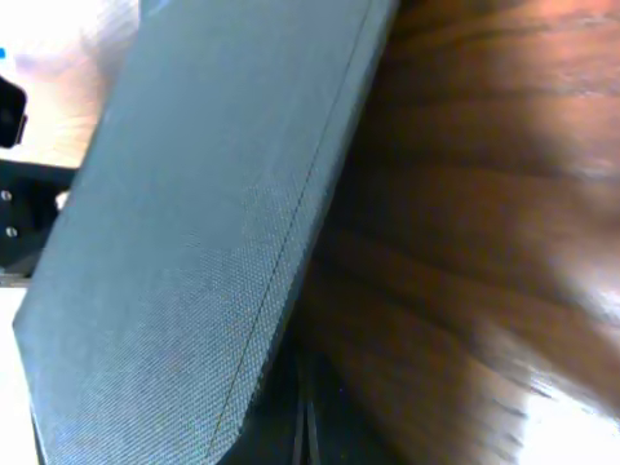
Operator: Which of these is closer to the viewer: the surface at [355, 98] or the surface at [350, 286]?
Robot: surface at [355, 98]
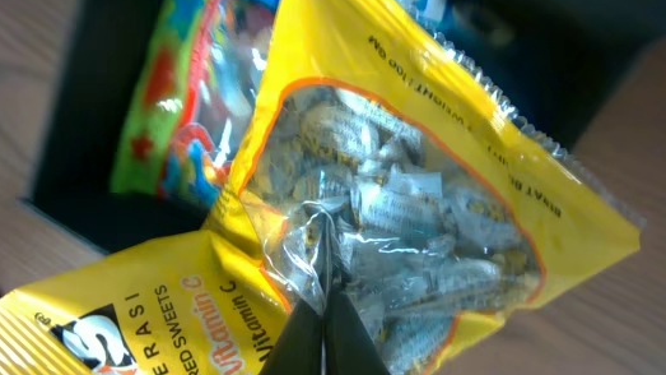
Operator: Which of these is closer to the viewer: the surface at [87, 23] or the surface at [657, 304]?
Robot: surface at [87, 23]
